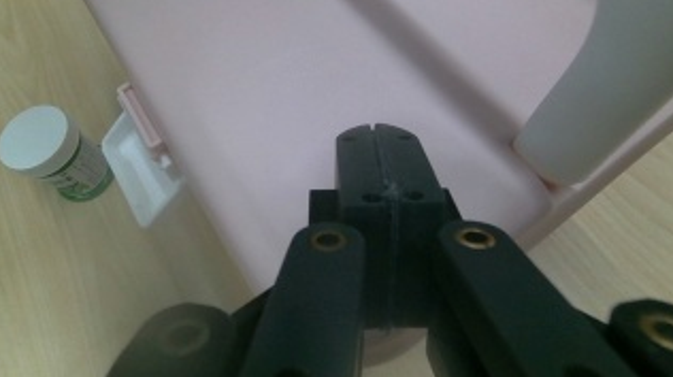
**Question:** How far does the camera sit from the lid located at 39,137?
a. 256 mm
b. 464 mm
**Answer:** a

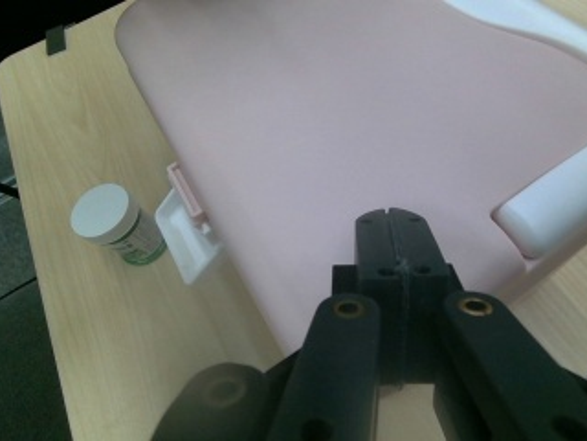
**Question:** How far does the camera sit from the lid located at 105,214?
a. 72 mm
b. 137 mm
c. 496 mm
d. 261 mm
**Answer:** d

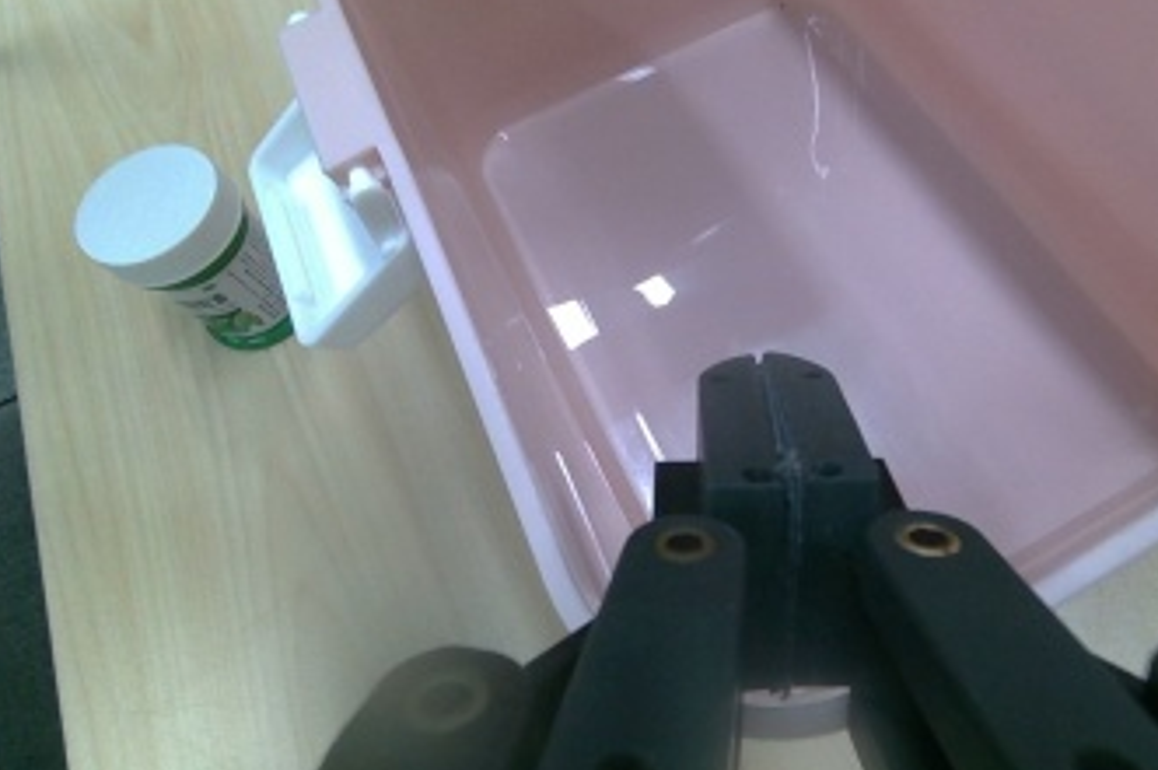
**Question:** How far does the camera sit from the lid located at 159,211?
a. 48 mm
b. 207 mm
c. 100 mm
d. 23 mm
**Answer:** b

